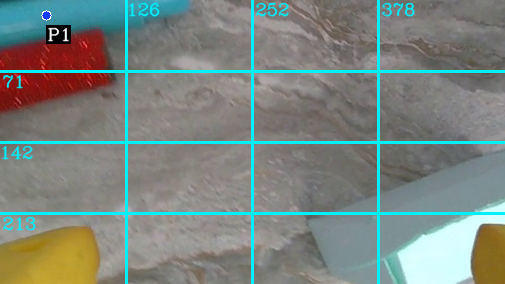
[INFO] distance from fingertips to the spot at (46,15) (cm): 25.5
